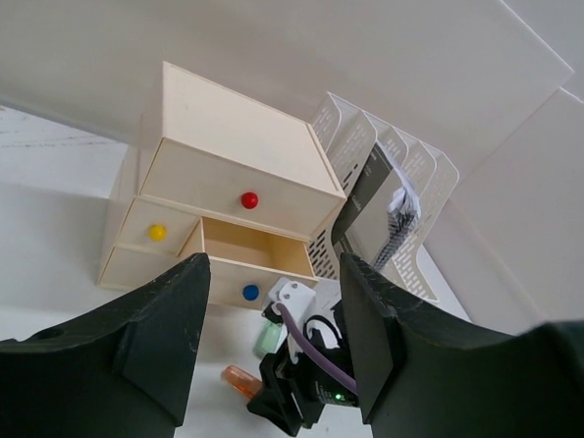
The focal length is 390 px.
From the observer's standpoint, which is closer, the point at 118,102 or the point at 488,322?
the point at 118,102

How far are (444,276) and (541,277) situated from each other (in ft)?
0.792

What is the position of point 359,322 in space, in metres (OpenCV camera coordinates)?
(0.019, 0.029, 0.106)

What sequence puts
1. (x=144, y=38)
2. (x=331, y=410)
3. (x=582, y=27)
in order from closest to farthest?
1. (x=331, y=410)
2. (x=144, y=38)
3. (x=582, y=27)

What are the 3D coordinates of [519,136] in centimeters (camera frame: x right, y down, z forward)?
(56.3, -20.5, 94.6)

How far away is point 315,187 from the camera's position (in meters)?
0.447

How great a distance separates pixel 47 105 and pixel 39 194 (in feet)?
0.697

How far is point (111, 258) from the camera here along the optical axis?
17.60 inches

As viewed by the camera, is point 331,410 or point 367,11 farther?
point 367,11

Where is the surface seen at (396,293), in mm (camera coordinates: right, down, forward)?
(26, 19, 98)

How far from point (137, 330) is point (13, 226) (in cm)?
50.3

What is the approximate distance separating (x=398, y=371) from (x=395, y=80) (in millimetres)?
798

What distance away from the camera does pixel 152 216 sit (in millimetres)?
418

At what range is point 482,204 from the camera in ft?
3.264

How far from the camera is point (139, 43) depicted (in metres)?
0.616

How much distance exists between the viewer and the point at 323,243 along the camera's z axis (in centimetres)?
71.2

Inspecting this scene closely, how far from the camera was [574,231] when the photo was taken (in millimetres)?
808

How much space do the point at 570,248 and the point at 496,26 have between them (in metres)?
0.483

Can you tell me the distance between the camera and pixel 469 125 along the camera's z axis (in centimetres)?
91.1

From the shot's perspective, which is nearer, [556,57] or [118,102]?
[118,102]

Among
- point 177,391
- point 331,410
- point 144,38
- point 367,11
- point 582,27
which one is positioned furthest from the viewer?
point 582,27

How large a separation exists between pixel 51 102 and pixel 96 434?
2.390 feet

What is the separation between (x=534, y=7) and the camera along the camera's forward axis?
744 mm
